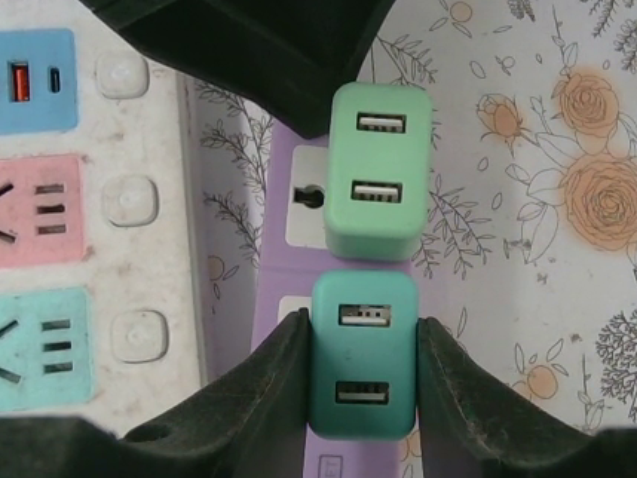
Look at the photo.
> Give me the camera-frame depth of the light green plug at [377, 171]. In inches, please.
About 5.7 inches.
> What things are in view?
Two green USB plugs, a purple socket strip, a white board with coloured sockets, black gripper parts, floral-patterned surface
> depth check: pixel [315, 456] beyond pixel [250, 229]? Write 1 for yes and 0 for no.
0
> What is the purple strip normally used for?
It is normally used to supply electrical power to things plugged into it.
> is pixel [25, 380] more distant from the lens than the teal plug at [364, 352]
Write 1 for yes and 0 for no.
1
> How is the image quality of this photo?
The photo is a bit soft and low in detail, but the main objects are clear.
